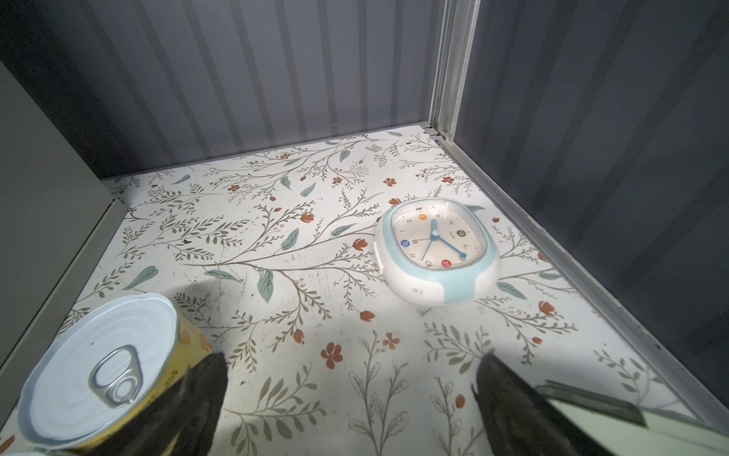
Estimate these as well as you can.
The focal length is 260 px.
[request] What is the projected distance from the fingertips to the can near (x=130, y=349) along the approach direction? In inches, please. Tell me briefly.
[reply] Something like 1.5 inches.
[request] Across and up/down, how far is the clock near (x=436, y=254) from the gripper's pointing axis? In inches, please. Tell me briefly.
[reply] It's 2.9 inches right and 1.3 inches down.
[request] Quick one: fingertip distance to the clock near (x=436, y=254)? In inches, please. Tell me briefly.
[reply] Distance is 5.7 inches.
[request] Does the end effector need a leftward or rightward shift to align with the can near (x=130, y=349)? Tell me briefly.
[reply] Left, I think.
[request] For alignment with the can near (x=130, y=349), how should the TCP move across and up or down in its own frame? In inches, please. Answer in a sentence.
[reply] It's 4.9 inches left and 1.5 inches down in the gripper's frame.
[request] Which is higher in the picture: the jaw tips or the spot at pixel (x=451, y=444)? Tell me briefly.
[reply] The jaw tips are higher in the picture.
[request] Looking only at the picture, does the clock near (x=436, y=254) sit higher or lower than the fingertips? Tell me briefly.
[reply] The clock near (x=436, y=254) is higher in the picture.
